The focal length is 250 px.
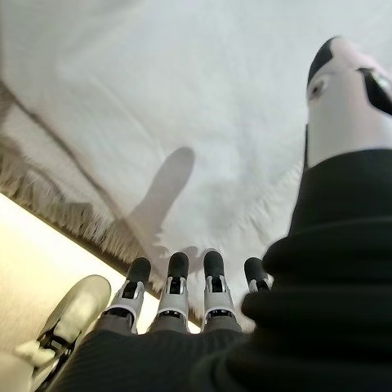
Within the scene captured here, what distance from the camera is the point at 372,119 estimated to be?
68 millimetres

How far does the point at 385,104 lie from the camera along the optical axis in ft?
0.229

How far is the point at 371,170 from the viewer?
0.198ft

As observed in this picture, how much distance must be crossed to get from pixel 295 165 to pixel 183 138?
91mm

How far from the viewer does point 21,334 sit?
378mm

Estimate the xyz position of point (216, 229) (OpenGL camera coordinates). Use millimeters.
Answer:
(20, -31, -233)

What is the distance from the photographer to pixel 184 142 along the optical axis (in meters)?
0.199

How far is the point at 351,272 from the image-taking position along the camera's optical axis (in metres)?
0.049

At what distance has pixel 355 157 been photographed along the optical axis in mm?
63

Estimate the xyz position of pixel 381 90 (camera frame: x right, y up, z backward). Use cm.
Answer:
(5.2, 3.0, -7.1)

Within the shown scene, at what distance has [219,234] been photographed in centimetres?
23.4

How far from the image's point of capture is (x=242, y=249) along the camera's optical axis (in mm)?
236

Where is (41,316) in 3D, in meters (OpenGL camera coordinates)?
(-0.243, -0.190, -0.393)

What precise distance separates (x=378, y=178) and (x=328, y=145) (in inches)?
0.66
